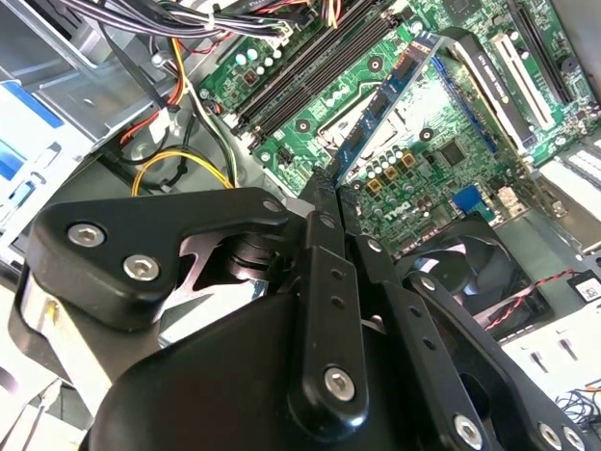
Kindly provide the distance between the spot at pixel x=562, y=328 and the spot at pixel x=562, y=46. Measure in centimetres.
20.6 cm
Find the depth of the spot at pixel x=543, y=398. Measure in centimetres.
8.5 cm
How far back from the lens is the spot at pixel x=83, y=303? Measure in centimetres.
7.2 cm
